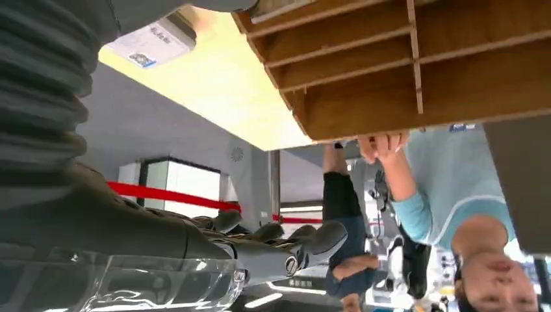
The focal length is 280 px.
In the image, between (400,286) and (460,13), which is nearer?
(460,13)

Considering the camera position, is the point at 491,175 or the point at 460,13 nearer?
the point at 460,13

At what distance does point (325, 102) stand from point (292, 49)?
0.076 metres

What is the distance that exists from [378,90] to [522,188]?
166 millimetres

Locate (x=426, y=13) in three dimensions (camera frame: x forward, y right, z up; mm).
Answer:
(197, 107, 103)

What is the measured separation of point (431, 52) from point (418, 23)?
29 millimetres

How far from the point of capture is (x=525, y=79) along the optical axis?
0.203 metres

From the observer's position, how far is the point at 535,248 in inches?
9.32

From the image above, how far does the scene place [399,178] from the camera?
2.455 feet

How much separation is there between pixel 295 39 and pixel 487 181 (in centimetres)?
78.5

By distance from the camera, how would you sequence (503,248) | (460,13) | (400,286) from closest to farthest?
(460,13), (503,248), (400,286)

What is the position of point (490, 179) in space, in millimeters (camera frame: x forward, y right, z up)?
(741, 572, -56)

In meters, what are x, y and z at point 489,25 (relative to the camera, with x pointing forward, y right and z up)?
(0.175, 0.135, 0.083)

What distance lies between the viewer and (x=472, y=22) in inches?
7.11

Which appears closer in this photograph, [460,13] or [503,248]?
[460,13]

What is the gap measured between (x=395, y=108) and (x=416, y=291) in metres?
1.864

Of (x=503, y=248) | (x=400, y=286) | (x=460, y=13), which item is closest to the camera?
(x=460, y=13)

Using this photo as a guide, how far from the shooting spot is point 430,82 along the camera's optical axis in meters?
0.231

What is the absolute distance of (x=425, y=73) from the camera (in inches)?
9.28

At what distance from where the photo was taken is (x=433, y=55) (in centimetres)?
18.5

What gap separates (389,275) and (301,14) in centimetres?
192.7

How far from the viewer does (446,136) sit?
0.814 m

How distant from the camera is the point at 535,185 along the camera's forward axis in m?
0.258
